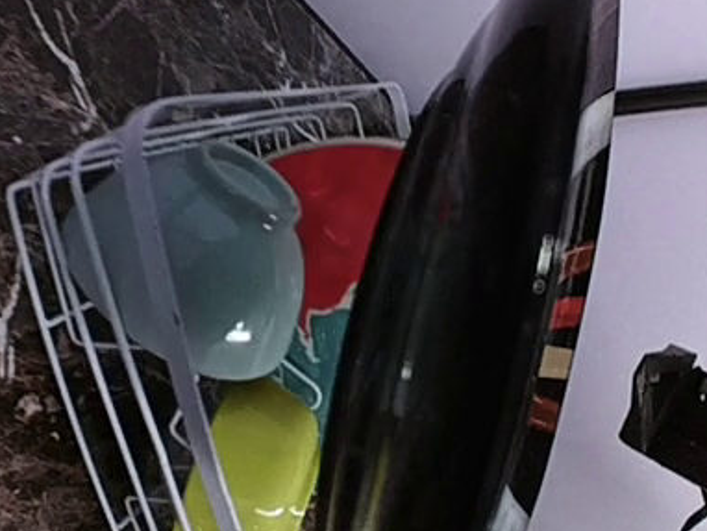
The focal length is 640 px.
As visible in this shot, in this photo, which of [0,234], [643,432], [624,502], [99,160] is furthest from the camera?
[624,502]

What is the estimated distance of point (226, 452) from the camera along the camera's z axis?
10.32 inches

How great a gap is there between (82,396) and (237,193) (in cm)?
14.6

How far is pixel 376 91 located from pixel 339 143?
1.514 feet

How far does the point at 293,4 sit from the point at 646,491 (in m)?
0.731

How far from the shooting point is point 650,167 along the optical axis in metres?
0.824

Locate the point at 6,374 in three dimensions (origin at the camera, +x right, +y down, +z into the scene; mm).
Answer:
(-159, 51, 260)

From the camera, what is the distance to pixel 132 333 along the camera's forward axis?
0.229 meters

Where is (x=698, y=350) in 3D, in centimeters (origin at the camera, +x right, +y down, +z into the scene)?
(45.9, 11.5, 75.6)

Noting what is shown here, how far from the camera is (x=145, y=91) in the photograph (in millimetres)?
366

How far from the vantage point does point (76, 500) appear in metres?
0.290

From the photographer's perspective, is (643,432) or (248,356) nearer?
(248,356)

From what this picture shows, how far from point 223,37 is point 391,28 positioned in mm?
300

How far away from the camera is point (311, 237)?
0.340 meters

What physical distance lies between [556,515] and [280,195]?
0.713 m

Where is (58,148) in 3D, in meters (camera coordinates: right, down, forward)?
(-0.152, -0.060, 0.300)

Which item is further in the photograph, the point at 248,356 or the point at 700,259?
the point at 700,259

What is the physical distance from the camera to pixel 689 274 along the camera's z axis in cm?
78.0

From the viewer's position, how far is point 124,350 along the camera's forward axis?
0.227 m

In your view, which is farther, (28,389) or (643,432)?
(643,432)

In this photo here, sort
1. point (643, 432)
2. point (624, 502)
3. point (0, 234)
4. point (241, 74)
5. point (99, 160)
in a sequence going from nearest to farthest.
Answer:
1. point (99, 160)
2. point (0, 234)
3. point (643, 432)
4. point (241, 74)
5. point (624, 502)

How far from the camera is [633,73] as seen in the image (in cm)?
78.2

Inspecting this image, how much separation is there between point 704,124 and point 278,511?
2.678 ft
